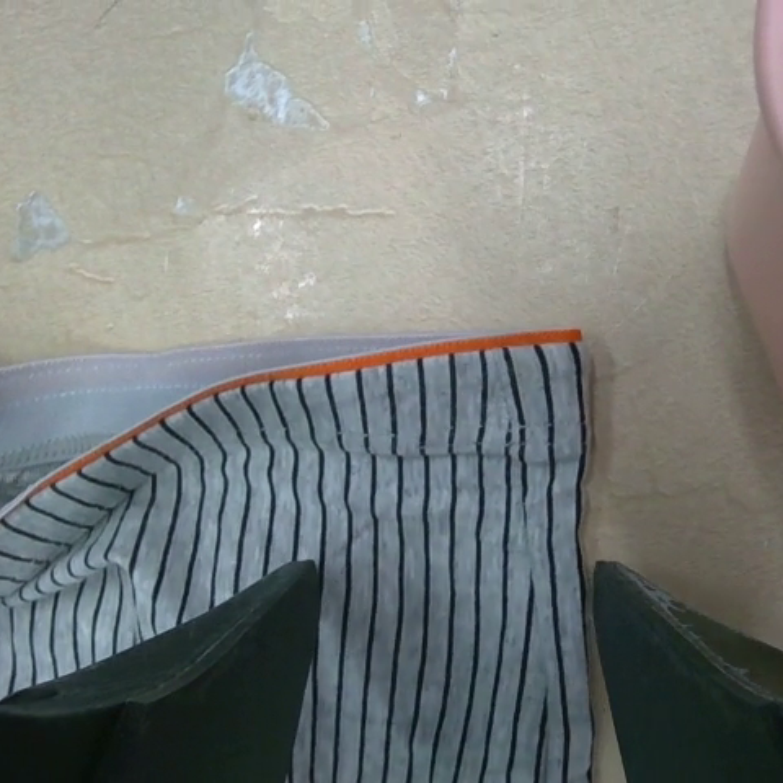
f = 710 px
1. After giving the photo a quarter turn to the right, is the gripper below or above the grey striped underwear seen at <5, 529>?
below
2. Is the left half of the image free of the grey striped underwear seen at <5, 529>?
no
